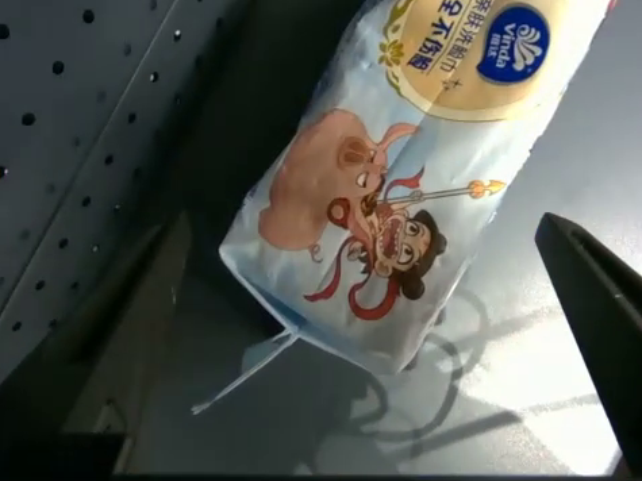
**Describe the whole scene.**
A pale plastic pack printed with a cartoon character, a pig-like animal and a Vinda logo lies on a smooth grey surface. A perforated grey panel is on the left, and dark gripper fingers reach in from both sides. Bright light reflects off the surface at the lower right, where some shadows also fall.

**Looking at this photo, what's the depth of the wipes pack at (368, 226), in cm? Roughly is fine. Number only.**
13

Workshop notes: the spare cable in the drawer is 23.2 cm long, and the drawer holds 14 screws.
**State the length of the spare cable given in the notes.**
The spare cable is 23.2 cm long.

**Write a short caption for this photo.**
A soft Vinda pack with cartoon artwork lies on a grey surface between two dark gripper jaws.

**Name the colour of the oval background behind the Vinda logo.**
Dark blue

